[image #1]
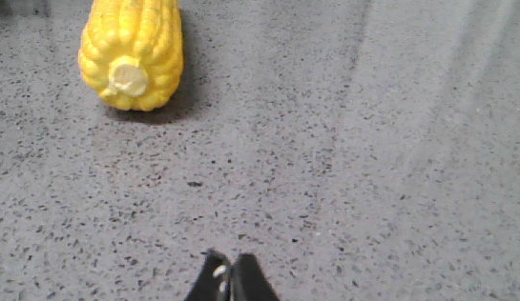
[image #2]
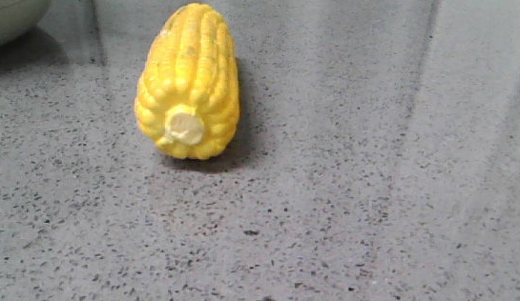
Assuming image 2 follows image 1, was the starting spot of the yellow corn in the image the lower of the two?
No
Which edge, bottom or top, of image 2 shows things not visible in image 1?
Top
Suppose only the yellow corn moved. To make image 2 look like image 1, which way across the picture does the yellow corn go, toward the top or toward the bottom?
Toward the top
